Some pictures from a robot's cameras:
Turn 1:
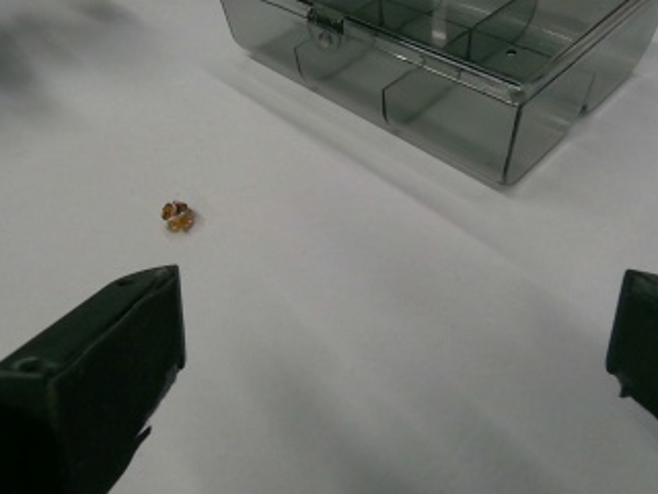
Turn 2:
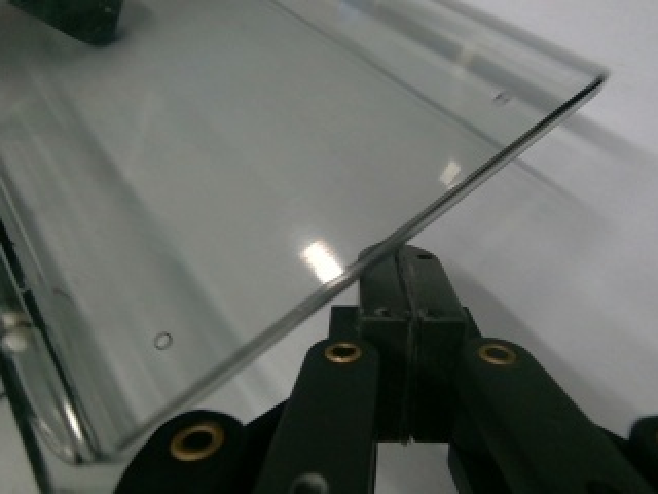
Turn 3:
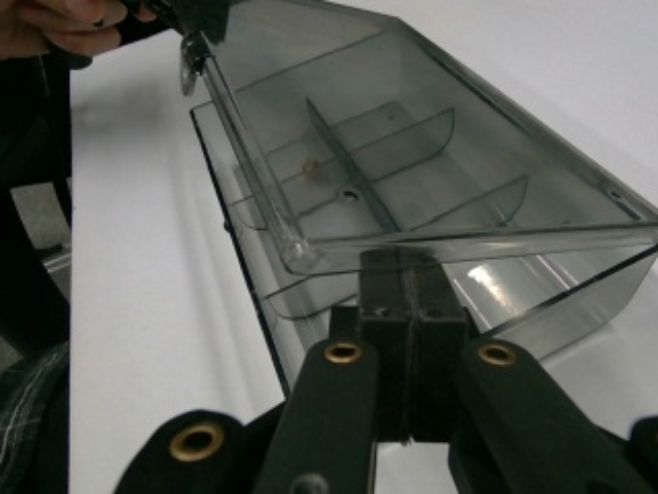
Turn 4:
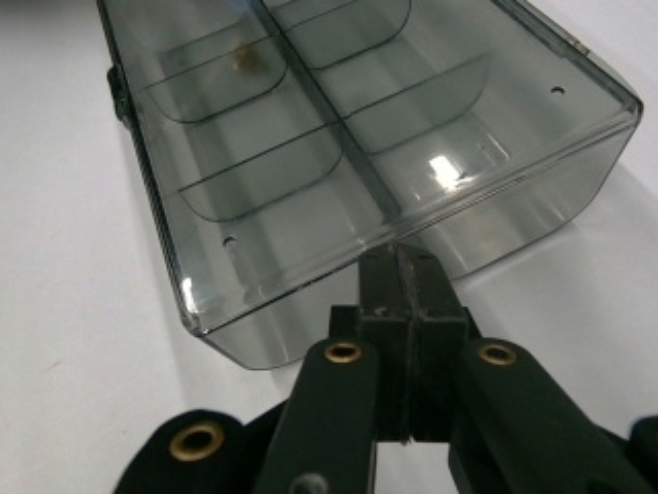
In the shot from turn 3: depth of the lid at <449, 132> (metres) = 0.230
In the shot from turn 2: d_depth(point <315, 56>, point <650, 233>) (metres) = 0.062
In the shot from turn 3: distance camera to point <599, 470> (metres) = 0.047
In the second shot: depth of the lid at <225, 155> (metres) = 0.154
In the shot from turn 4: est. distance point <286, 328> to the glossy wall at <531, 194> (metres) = 0.073
